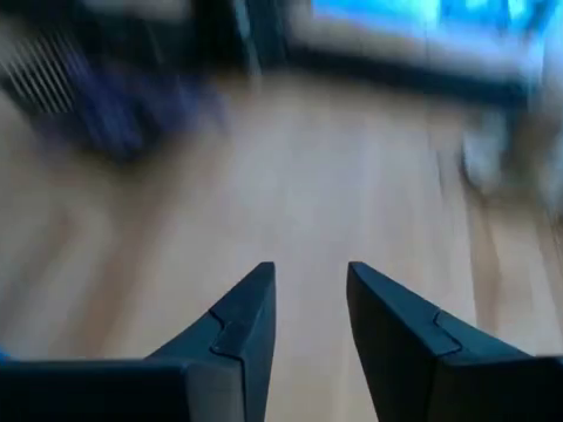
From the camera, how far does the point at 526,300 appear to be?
0.869ft

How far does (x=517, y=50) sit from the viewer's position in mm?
444

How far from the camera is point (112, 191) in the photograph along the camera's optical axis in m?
0.294

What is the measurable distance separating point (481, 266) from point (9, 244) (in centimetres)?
33.6

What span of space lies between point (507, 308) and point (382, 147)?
0.167 m

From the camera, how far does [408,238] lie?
0.948ft

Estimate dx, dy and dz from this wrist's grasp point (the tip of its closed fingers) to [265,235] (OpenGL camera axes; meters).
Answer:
(-0.022, 0.001, -0.172)

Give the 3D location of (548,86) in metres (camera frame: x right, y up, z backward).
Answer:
(0.197, 0.092, -0.278)

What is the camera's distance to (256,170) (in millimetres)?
319

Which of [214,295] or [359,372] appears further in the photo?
[214,295]

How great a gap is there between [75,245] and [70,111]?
0.107 meters

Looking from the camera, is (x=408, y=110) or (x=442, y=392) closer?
(x=442, y=392)

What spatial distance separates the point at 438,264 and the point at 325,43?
0.277 metres

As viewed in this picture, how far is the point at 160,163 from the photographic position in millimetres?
316

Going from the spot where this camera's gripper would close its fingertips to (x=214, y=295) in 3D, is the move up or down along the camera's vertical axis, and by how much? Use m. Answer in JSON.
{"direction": "down", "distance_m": 0.037}

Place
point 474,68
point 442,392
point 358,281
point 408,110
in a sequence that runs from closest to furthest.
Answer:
point 442,392 < point 358,281 < point 408,110 < point 474,68

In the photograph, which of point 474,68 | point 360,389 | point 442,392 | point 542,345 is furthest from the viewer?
point 474,68

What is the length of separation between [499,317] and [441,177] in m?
0.126

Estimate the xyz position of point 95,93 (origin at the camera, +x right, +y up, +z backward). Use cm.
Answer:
(-14.5, 9.2, -29.5)

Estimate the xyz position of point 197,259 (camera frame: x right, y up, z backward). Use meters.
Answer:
(-0.058, -0.034, -0.264)

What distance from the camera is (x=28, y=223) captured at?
0.886 feet

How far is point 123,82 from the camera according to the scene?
0.312 metres

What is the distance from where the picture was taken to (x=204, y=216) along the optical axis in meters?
0.287

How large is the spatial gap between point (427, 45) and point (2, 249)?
460 millimetres

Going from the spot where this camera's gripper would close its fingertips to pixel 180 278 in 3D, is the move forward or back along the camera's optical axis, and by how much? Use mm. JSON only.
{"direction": "forward", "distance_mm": 146}

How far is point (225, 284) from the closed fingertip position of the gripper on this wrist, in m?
0.156

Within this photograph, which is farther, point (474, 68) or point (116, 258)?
point (474, 68)
